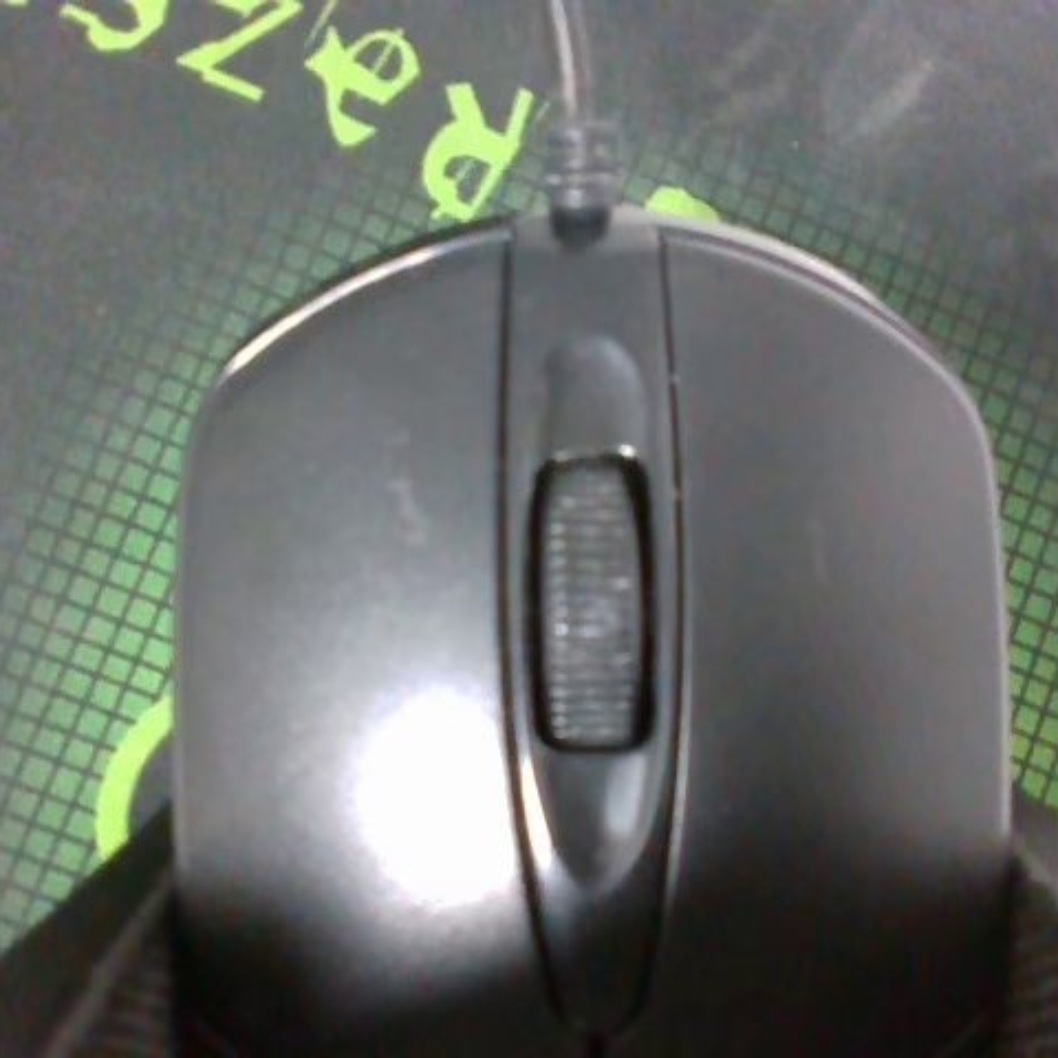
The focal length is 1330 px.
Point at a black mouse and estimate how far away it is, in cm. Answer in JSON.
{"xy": [583, 664], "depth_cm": 8.0}
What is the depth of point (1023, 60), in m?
0.179
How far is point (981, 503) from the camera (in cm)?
8.8
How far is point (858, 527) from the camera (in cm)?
8.4
